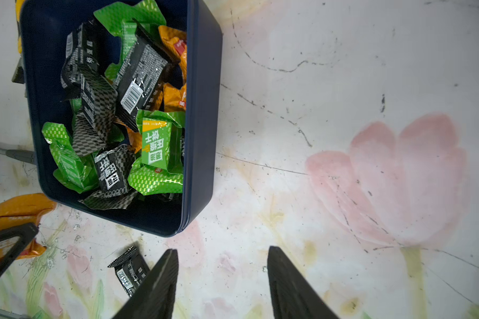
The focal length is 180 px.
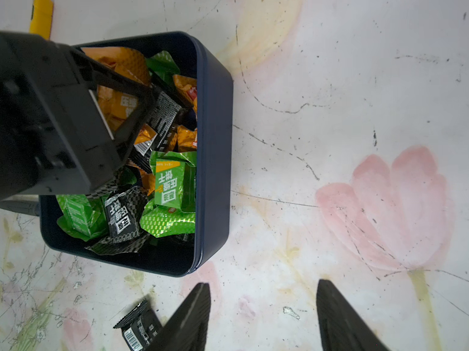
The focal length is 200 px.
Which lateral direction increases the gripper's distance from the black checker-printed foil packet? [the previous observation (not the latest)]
right

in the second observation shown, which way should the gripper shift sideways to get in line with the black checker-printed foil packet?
left

